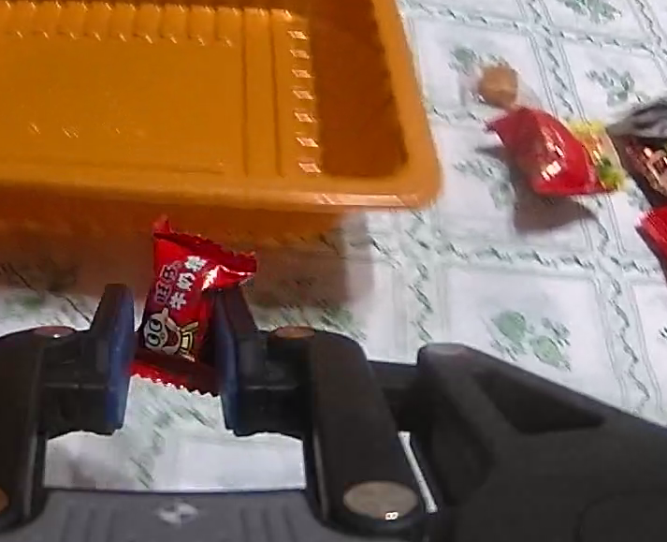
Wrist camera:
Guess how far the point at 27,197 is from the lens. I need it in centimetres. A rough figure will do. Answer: 24 centimetres
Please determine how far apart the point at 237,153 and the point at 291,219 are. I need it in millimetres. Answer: 71 millimetres
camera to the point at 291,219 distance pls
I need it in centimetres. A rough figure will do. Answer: 27 centimetres
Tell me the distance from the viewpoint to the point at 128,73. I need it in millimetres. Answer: 340 millimetres
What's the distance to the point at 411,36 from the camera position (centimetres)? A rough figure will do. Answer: 39 centimetres
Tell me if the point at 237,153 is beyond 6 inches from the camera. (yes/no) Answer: Yes
